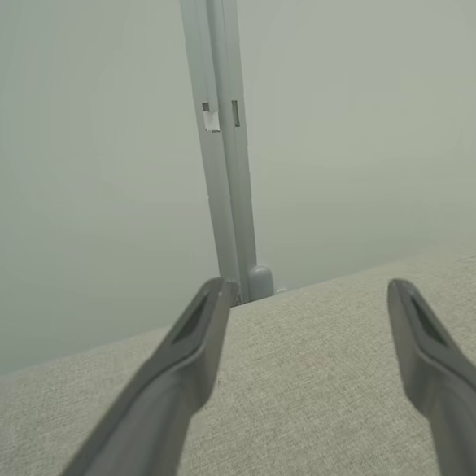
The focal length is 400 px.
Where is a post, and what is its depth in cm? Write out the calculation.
Location: (223, 153)
Edge pixels: (200, 147), (247, 141)
Apparent span = sqrt((247 - 200)^2 + (147 - 141)^2) = 47 px
True span ≈ 6.9 cm
Distance = focal length * true span / apparent span = 400 * 6.9 / 47 = 58.7 cm
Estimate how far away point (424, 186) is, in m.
0.76
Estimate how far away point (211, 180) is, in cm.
56.8
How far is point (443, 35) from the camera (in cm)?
64.6
